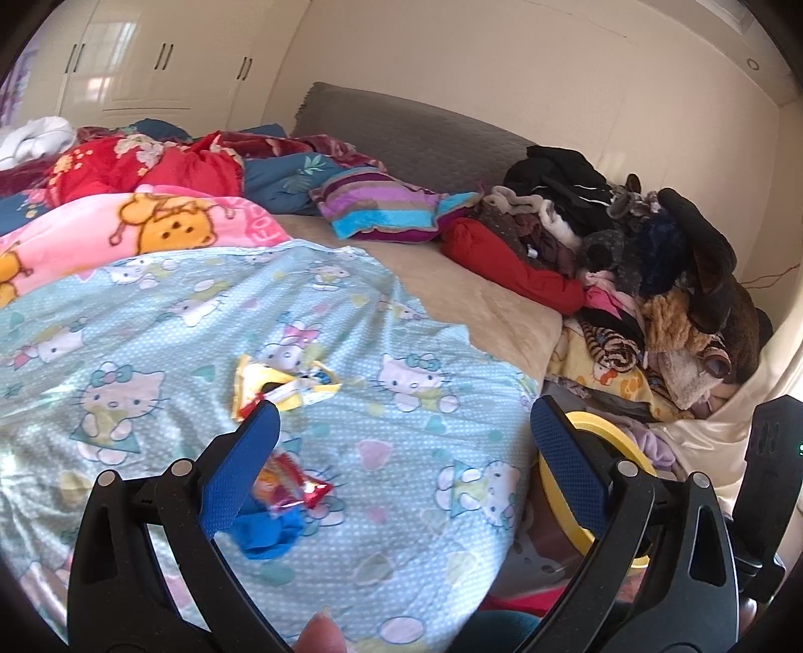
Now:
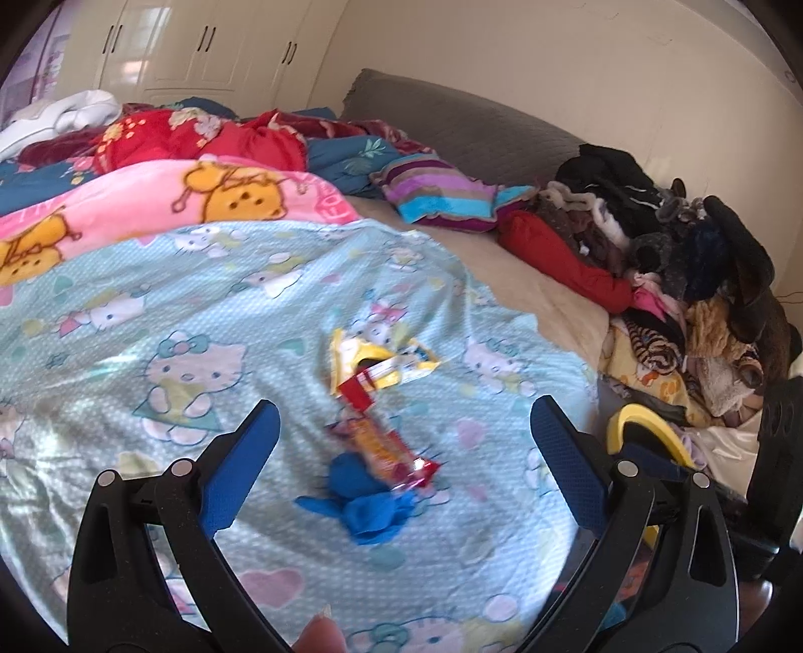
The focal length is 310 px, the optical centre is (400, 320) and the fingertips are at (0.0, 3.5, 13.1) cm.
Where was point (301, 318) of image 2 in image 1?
[216, 345]
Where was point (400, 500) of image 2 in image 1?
[282, 519]
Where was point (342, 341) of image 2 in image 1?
[245, 366]
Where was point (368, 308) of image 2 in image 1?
[281, 331]
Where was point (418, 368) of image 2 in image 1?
[316, 391]
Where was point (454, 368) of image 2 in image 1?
[368, 387]
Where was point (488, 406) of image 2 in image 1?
[397, 425]
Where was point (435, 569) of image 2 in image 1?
[326, 588]
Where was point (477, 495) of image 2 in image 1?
[375, 517]
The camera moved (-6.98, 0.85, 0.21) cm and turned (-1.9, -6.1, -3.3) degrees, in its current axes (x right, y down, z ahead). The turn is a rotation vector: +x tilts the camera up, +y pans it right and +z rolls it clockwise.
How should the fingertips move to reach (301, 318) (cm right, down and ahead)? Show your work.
In image 1: (216, 345)
Lens distortion: too large to triangulate
Estimated depth ≈ 32.9 cm
Right of the camera ≈ -10.9 cm
Down from the camera ≈ -0.2 cm
From the fingertips = (right, down, depth) - fingertips = (-10.9, -0.2, 32.9) - (0.0, 3.5, 13.1) = (-10.9, -3.7, 19.8) cm
Between the fingers? no
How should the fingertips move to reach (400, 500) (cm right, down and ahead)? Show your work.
In image 1: (282, 519)
Lens distortion: too large to triangulate
Estimated depth ≈ 18.1 cm
Right of the camera ≈ 0.0 cm
Down from the camera ≈ 11.9 cm
From the fingertips = (right, down, depth) - fingertips = (0.0, 11.9, 18.1) - (0.0, 3.5, 13.1) = (0.0, 8.4, 5.0) cm
Between the fingers? no
